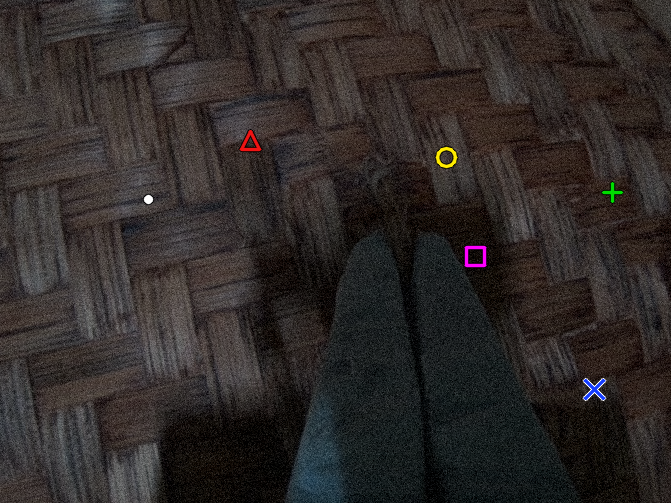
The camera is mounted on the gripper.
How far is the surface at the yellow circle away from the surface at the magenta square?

3.0 centimetres

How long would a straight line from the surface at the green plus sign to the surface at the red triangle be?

11.0 centimetres

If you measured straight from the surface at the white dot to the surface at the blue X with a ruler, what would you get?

13.4 centimetres

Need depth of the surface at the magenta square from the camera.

15.7 centimetres

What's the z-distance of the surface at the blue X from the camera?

15.6 centimetres

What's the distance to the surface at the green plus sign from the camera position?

16.6 centimetres

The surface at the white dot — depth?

14.7 centimetres

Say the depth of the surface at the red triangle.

15.2 centimetres

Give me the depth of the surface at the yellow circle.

15.9 centimetres

